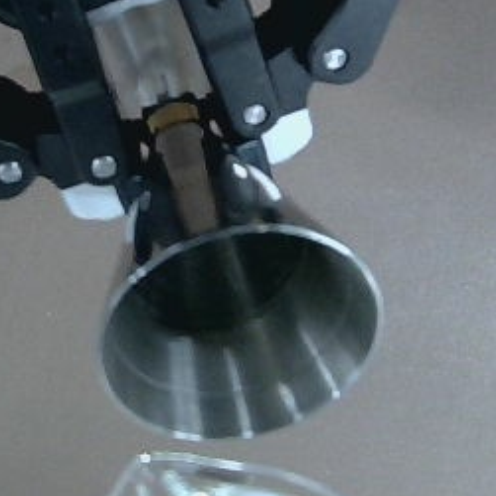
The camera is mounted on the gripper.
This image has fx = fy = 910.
Quick one: is the jigger under 80mm wide? True or false?
Answer:
True
